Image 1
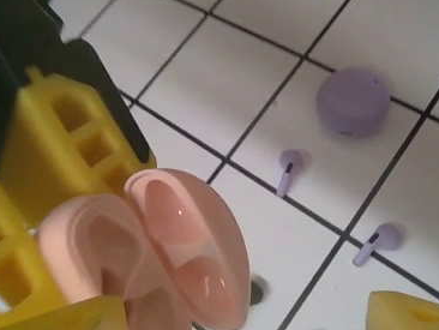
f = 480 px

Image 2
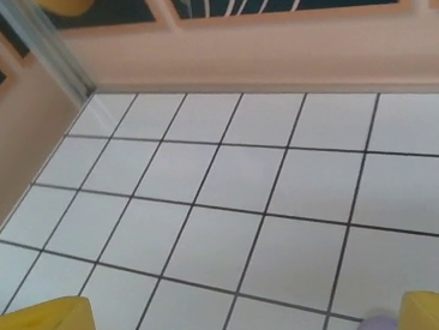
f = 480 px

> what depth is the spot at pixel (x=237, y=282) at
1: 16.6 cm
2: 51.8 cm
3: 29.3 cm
2
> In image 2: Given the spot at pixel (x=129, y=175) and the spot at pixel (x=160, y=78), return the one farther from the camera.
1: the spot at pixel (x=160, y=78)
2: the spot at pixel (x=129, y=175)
1
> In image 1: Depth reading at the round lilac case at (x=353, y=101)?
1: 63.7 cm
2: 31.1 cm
2
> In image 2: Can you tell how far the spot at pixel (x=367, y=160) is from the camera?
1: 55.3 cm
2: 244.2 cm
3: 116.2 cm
1
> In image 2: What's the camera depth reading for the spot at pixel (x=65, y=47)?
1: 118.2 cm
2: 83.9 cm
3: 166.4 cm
2
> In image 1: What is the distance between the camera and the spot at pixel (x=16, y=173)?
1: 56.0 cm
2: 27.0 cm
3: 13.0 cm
3
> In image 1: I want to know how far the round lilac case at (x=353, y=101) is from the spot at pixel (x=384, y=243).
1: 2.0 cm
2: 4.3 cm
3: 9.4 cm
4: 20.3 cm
3
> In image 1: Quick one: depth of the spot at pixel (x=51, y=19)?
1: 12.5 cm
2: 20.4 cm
1
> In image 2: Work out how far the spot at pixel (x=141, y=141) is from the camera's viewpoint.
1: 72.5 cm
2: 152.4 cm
1
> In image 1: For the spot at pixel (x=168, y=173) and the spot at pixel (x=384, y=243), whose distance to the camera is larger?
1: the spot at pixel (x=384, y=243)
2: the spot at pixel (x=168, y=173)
1
